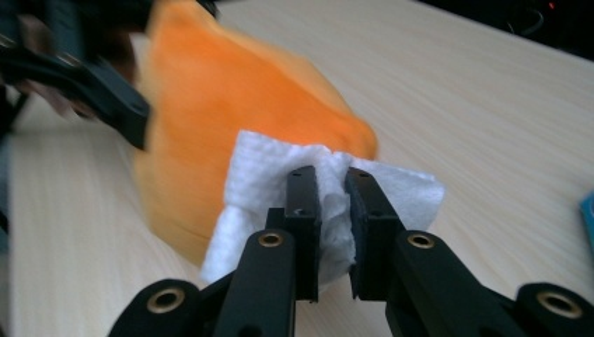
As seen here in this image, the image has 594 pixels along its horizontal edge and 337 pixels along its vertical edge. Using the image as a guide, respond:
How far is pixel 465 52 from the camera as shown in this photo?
0.394 m

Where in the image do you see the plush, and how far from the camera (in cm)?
(231, 120), 10.9 cm

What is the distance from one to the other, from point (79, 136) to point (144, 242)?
146 millimetres

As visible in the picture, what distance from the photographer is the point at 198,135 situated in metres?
0.120

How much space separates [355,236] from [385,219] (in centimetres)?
1.5

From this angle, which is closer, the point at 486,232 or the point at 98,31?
the point at 98,31

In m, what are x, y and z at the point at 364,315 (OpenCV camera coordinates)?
(0.038, 0.081, 0.168)

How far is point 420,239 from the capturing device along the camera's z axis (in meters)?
0.069

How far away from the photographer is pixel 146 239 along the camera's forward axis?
0.201 m

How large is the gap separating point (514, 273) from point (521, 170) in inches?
3.90

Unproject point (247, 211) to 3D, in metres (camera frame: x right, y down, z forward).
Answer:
(-0.015, 0.013, 0.096)

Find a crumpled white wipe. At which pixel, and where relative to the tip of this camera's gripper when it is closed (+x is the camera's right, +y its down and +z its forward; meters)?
(259, 183), offset (-0.020, -0.002, -0.017)

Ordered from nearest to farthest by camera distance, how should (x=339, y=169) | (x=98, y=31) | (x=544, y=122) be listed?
(x=339, y=169) → (x=98, y=31) → (x=544, y=122)

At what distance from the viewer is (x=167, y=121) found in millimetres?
129

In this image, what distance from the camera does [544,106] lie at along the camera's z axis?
30.8 centimetres

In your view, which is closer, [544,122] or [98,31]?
[98,31]

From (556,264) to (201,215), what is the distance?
21.5cm

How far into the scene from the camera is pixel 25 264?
0.618 ft

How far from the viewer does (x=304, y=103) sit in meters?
0.119
